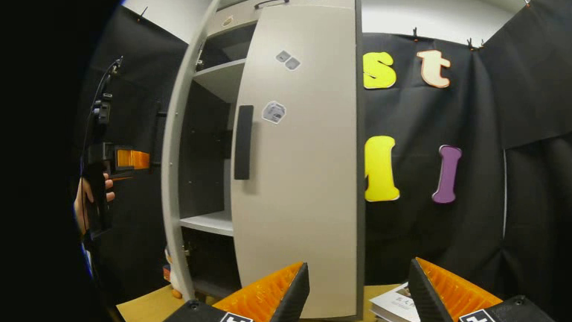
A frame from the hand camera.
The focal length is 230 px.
**Question:** how much further is point (370,234) than point (378,301) from the cam
**Answer:** 17.3 inches

**Question:** the depth at point (381,139)?
**Answer:** 33.0 inches

**Question:** Of point (434,56) and point (309,95), which one is farther from the camera?
**Answer:** point (434,56)

**Question:** What is the depth value of point (457,241)?
**Answer:** 27.6 inches

**Question:** Find the distance between point (381,139) and point (434,56).
**Answer:** 23.6 inches

